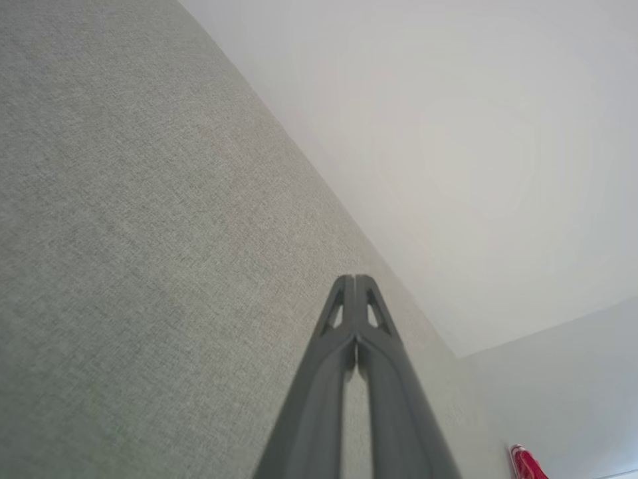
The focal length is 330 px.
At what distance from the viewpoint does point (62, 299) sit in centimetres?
15.3

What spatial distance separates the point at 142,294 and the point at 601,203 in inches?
26.64

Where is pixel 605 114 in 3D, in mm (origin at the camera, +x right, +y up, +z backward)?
(437, 192, -437)

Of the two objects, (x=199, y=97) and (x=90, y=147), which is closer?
(x=90, y=147)

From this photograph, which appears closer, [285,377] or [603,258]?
[285,377]

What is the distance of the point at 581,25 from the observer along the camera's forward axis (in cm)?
38.7

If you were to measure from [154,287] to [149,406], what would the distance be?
0.06 meters

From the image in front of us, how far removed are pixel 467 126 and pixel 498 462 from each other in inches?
20.54

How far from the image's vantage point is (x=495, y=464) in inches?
17.34

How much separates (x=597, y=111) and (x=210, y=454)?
62.8 cm

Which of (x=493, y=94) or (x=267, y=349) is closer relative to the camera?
(x=267, y=349)

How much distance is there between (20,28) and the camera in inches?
7.78

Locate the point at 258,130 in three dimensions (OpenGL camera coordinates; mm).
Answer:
(-65, 119, -363)

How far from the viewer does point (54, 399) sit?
0.456ft

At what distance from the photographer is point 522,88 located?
46.1cm

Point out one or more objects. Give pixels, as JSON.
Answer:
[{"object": "garment", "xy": [528, 464]}]

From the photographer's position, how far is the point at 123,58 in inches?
9.96

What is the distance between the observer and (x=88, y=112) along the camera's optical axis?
20.5cm
